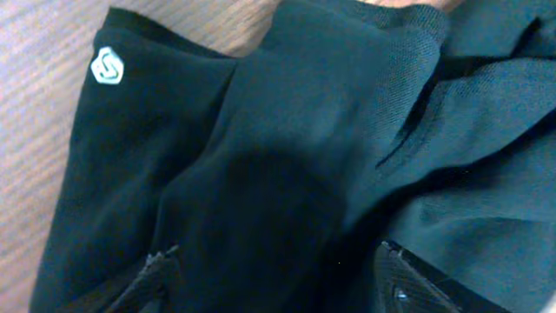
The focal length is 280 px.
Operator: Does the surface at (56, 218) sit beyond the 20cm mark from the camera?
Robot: No.
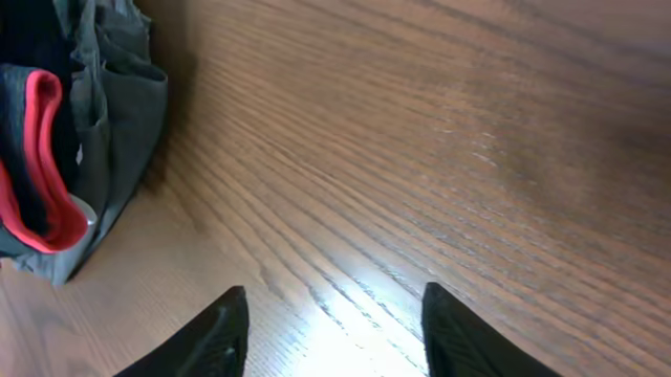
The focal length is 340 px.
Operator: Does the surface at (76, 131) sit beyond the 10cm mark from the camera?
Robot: Yes.
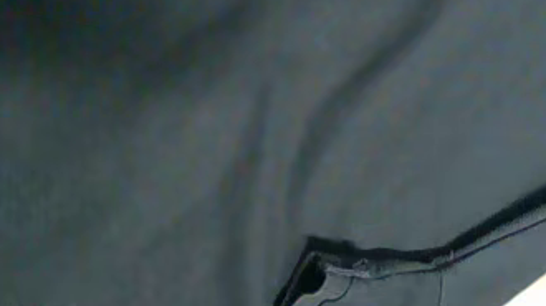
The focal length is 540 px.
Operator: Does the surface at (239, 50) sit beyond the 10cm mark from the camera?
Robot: Yes.
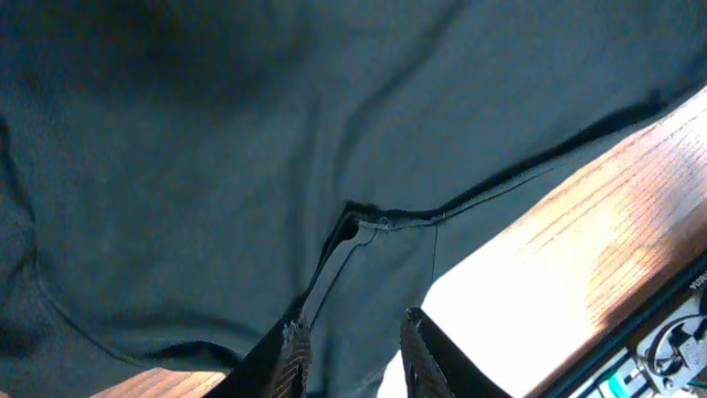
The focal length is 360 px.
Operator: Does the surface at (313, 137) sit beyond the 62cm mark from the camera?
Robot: No.
